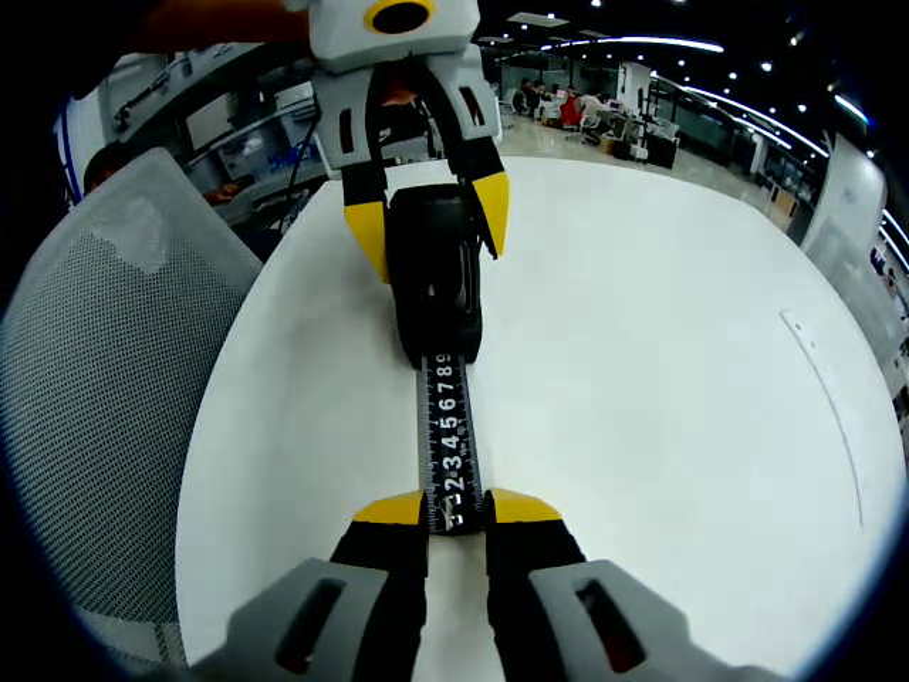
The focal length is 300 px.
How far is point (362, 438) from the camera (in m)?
0.146
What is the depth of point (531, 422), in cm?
14.8
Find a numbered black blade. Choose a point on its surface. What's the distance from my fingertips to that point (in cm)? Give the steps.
Where the fingertips would meet: pixel (467, 487), depth ≈ 12.5 cm
Numbered black blade: pixel (449, 469), depth ≈ 11.9 cm
Forward = object depth - fingertip depth = 11.9 - 12.5 = -0.6 cm
Right of the fingertips ≈ -0.8 cm
Down from the fingertips ≈ -1.2 cm
Straight-line distance = sqrt(forward^2 + right^2 + down^2) = sqrt((-0.6)^2 + (-0.8)^2 + (-1.2)^2) = 1.6 cm
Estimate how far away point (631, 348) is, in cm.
17.5
